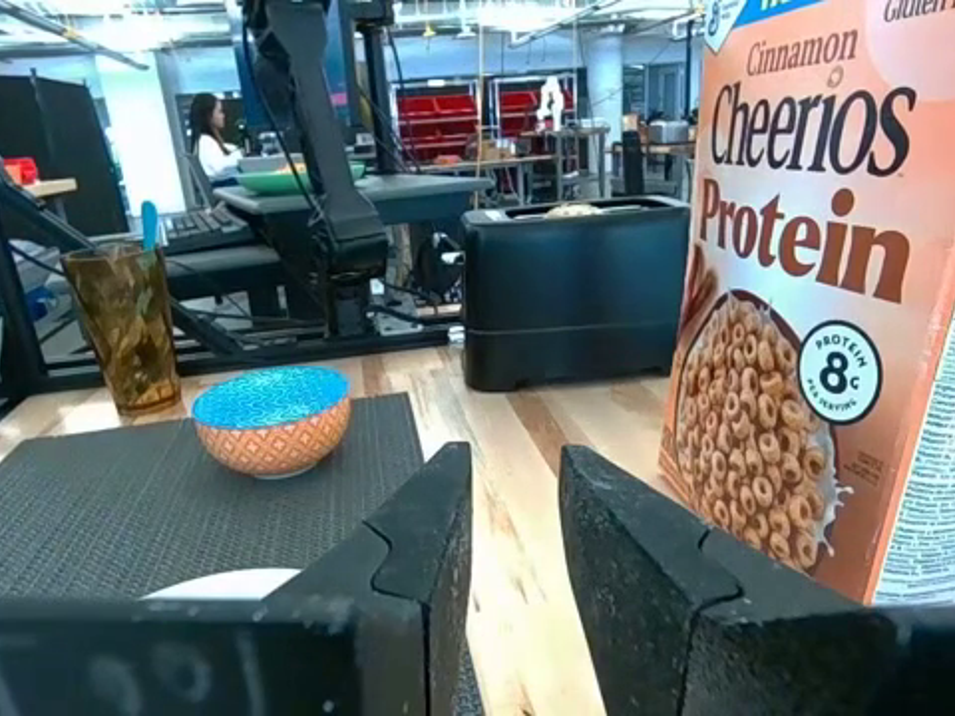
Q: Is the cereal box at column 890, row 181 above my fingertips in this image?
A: Yes
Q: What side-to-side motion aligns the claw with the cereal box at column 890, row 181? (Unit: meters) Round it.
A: Right by 0.15 m
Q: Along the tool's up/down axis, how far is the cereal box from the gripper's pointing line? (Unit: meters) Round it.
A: Up by 0.04 m
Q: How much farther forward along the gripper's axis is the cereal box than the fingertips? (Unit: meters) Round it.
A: 0.14 m
